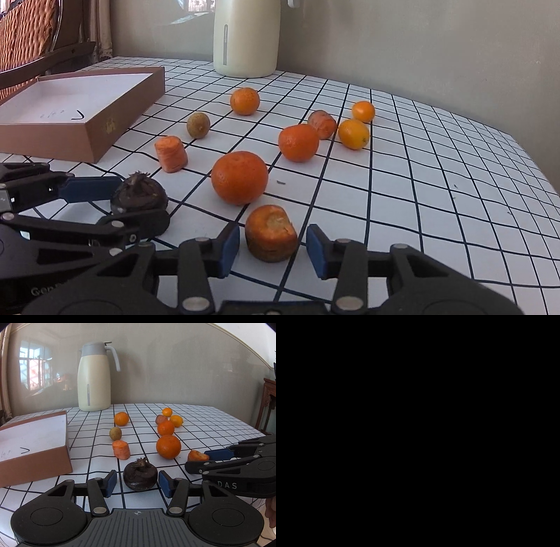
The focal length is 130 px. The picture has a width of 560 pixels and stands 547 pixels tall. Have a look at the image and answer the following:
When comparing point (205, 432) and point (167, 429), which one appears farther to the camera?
point (205, 432)

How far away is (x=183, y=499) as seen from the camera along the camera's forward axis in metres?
0.070

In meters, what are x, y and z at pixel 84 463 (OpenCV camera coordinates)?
(-0.086, 0.035, 0.195)

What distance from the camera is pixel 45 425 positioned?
0.950 ft

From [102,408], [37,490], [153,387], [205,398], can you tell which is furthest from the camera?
[205,398]

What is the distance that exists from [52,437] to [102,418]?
6.72 inches

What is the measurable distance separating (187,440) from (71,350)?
0.609 meters

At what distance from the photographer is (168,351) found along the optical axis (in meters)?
0.508

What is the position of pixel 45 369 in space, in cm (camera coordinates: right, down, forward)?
(-45.2, -35.3, 43.2)

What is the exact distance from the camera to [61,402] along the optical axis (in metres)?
0.529

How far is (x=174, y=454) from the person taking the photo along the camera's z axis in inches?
7.88

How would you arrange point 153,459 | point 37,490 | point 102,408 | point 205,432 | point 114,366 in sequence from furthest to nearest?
point 114,366 > point 102,408 > point 205,432 > point 153,459 > point 37,490

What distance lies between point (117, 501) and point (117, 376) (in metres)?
0.542

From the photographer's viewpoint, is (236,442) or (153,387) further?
(153,387)

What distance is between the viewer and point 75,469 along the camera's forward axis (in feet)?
0.589

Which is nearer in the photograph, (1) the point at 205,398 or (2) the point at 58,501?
(2) the point at 58,501

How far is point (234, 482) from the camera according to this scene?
0.261ft

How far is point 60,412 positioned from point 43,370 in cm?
39.2

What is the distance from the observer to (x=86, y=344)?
1.117 ft

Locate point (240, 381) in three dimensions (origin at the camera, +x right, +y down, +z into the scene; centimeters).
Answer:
(75.6, -44.4, 63.9)

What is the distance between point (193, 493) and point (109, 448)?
0.180 meters

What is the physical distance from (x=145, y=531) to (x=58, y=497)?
0.056m

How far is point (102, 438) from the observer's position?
272mm
